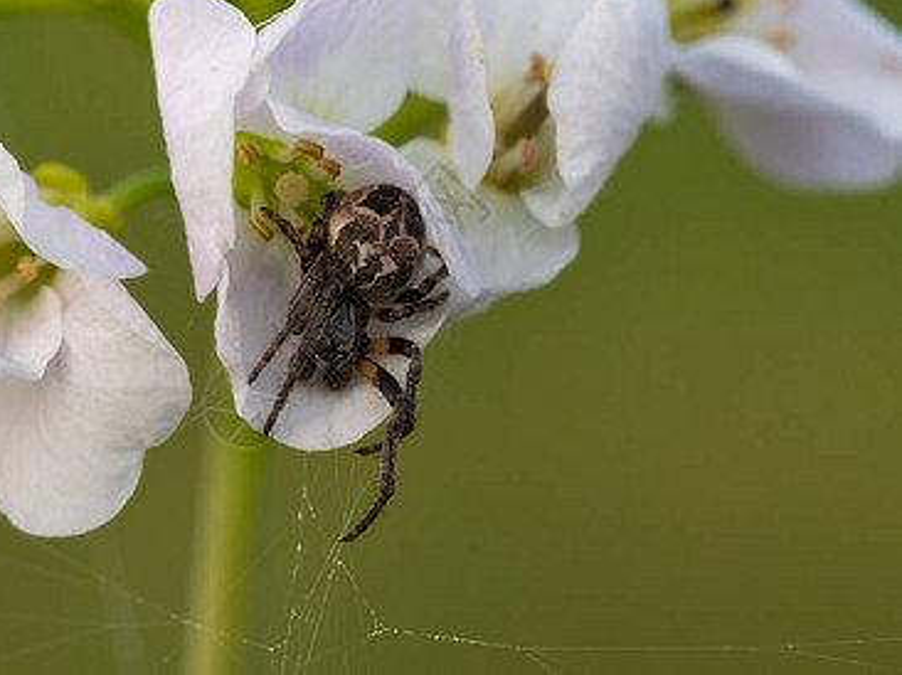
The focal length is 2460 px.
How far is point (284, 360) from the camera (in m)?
0.100
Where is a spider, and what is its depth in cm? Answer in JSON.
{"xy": [346, 304], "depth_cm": 10.2}
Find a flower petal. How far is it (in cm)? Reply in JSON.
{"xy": [200, 114], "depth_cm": 9.6}
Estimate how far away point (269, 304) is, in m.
0.101
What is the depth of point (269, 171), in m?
0.105
